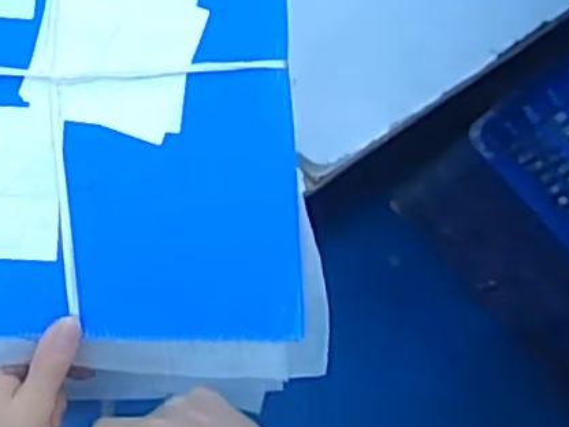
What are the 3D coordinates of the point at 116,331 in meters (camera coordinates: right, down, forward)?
(-0.105, 0.074, 0.527)

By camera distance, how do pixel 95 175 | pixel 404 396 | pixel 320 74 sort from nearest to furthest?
pixel 95 175
pixel 320 74
pixel 404 396

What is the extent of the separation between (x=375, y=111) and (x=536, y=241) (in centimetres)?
65.2

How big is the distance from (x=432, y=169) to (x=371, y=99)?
0.69 metres

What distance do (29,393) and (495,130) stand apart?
0.93 metres

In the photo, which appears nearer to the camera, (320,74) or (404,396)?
(320,74)

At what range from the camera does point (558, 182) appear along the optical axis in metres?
1.27

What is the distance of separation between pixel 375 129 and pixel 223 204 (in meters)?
0.34

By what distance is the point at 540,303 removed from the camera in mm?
1528

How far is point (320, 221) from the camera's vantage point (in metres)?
1.67

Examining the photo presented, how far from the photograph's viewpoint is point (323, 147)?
0.85 meters

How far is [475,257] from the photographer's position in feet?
5.19

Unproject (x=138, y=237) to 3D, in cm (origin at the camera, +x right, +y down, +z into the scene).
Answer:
(-9.3, 1.5, 53.9)

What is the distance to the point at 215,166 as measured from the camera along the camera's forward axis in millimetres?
550

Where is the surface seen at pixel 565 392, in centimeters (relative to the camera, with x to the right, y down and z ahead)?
(44.4, 29.0, 159.3)

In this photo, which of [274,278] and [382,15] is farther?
[382,15]

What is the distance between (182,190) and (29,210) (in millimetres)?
99

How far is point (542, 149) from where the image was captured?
1244 mm

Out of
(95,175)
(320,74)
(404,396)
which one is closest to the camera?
(95,175)

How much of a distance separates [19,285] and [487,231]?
111.5cm

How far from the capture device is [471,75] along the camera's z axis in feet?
2.90

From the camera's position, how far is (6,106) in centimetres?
53.2
